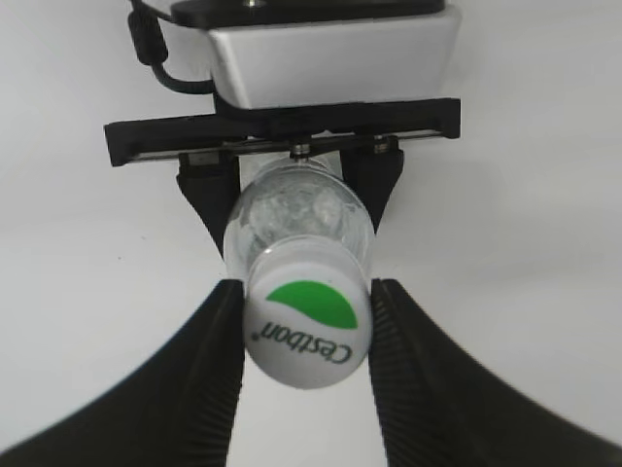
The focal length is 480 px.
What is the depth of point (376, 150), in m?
0.202
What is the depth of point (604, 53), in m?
0.275
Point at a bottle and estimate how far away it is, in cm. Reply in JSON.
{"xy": [298, 333], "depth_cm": 10.0}
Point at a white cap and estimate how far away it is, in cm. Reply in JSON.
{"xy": [307, 313], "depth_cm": 9.9}
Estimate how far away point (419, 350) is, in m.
0.085
